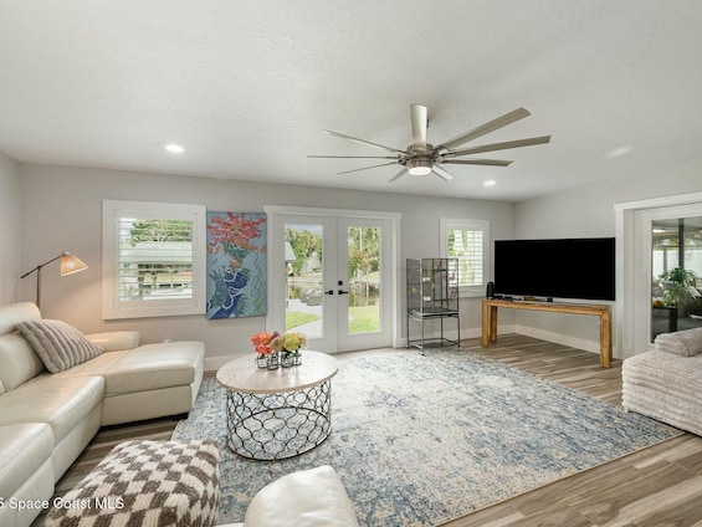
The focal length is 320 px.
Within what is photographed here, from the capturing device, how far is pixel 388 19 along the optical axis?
1467 millimetres

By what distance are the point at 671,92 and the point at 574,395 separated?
2686mm

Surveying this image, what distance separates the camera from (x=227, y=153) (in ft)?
10.7

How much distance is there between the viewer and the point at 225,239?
4155mm

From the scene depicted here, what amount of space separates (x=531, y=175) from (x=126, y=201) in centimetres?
497

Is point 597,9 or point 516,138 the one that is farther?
point 516,138

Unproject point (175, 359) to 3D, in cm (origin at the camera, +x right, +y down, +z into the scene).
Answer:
(-156, 86, 292)

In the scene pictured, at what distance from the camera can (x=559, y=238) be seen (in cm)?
515

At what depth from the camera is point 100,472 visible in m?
1.44

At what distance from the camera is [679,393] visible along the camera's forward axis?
253 centimetres

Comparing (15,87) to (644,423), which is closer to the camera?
(15,87)

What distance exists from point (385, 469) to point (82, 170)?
4.34 meters

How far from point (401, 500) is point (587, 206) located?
4.83 metres

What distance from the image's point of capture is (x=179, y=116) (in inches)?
96.7

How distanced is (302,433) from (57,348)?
7.01ft

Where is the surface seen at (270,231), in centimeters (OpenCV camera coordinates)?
(-108, -43, 438)

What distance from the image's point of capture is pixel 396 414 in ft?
9.49

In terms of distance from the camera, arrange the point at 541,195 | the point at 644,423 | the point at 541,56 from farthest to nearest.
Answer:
the point at 541,195 > the point at 644,423 > the point at 541,56

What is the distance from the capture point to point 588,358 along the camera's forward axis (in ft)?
14.4

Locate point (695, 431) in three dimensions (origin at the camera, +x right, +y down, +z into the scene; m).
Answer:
(2.64, 1.29, 2.44)

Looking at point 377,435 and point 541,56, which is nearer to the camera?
point 541,56

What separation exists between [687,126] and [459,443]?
10.4ft

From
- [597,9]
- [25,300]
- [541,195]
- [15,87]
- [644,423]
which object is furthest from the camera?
[541,195]
